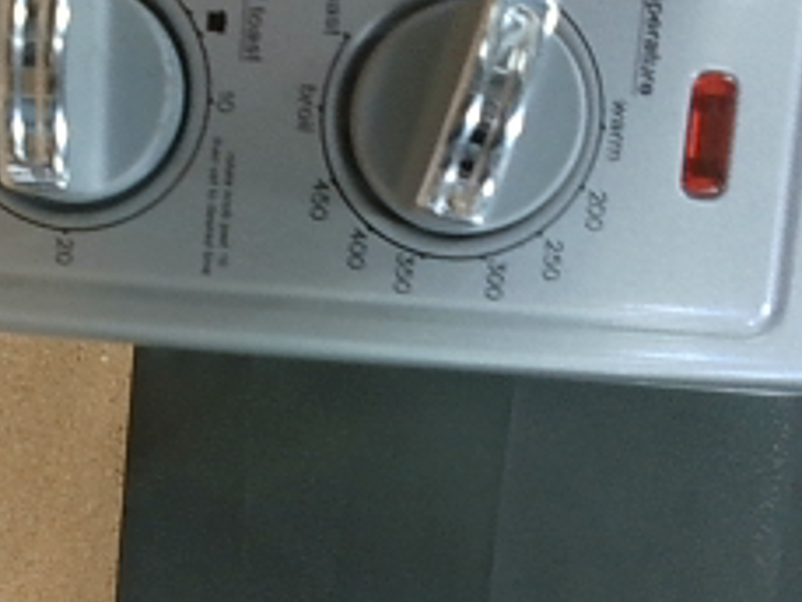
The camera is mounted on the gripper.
gripper opening for the shiny round knob @ (471,110):
3.7 cm
the shiny round knob @ (471,110) distance from viewpoint:
14.5 cm
